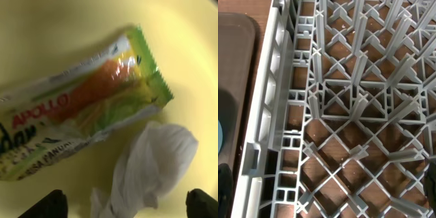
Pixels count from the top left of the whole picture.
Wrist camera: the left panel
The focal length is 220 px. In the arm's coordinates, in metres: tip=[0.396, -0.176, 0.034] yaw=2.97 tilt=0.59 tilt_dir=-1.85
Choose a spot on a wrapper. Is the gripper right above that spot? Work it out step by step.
Wrapper: pixel (42, 116)
Going straight down, the gripper lands at: (120, 195)
Offset right in the image ~ -0.043 m
Offset up in the image ~ 0.040 m
Image right, in the arm's axes = (cos(yaw), sin(yaw)) = (cos(2.97), sin(2.97)) = (-0.985, 0.171)
Image up, in the arm's axes = (-sin(yaw), cos(yaw)) = (-0.171, -0.985)
Move = offset right * image right + offset up * image up = -0.043 * (-0.985, 0.171) + 0.040 * (-0.171, -0.985) = (0.036, -0.047) m
New position = tip + move = (0.396, -0.176) + (0.036, -0.047) = (0.432, -0.223) m
Length of the move = sqrt(0.036**2 + (-0.047)**2) = 0.059 m
Lined up (within 0.02 m)? 0.059 >= 0.02, so no
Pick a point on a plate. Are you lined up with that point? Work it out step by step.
Plate: pixel (215, 82)
Going straight down, the gripper lands at: (120, 195)
Offset right in the image ~ 0.058 m
Offset up in the image ~ 0.065 m
Image right, in the arm's axes = (cos(yaw), sin(yaw)) = (cos(2.97), sin(2.97)) = (-0.985, 0.171)
Image up, in the arm's axes = (-sin(yaw), cos(yaw)) = (-0.171, -0.985)
Move = offset right * image right + offset up * image up = 0.058 * (-0.985, 0.171) + 0.065 * (-0.171, -0.985) = (-0.068, -0.054) m
New position = tip + move = (0.396, -0.176) + (-0.068, -0.054) = (0.328, -0.230) m
Length of the move = sqrt((-0.068)**2 + (-0.054)**2) = 0.087 m
Lined up (within 0.02 m)? 0.087 >= 0.02, so no
